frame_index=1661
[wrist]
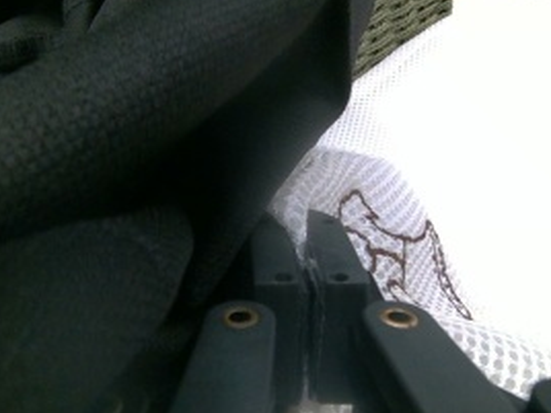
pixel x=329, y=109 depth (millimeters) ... 100
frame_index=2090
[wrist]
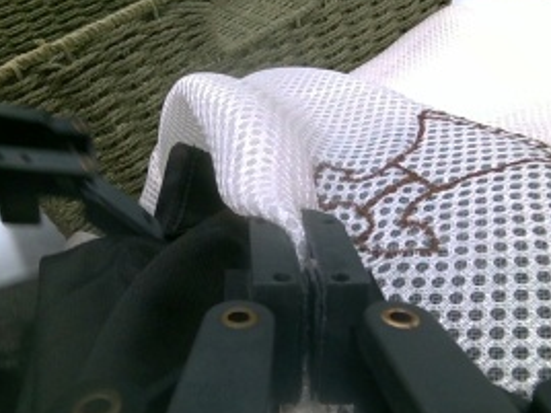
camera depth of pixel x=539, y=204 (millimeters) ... 130
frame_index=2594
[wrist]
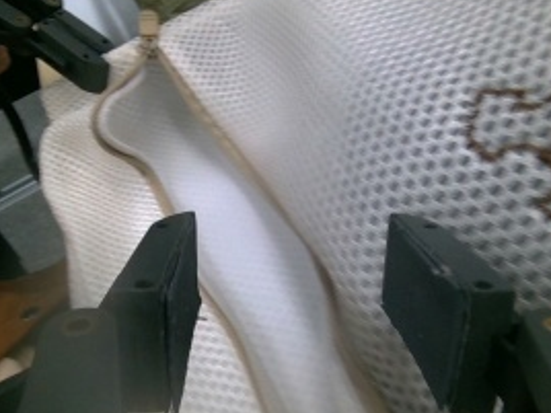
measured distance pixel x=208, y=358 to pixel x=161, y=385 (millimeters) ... 87
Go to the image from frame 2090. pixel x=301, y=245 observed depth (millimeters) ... 95
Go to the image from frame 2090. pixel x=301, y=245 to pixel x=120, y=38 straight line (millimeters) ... 206
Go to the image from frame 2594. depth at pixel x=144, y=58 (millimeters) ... 227
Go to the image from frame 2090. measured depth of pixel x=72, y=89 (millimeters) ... 245
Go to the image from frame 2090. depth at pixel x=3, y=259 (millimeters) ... 297
